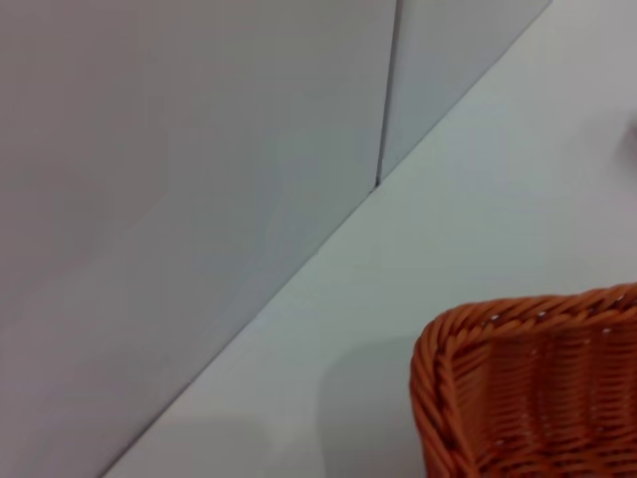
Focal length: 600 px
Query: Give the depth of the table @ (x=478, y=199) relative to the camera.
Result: 382 mm
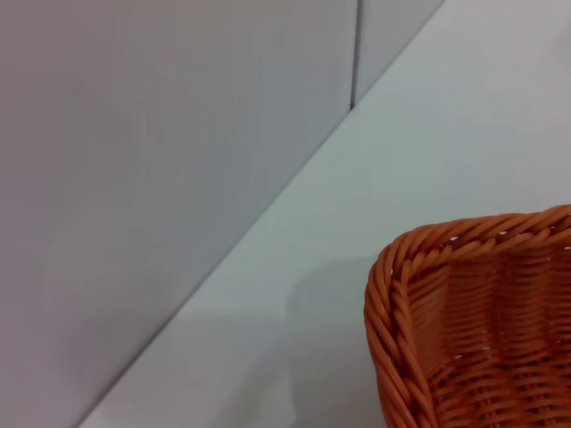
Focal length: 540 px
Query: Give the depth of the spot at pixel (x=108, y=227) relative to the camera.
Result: 207 mm
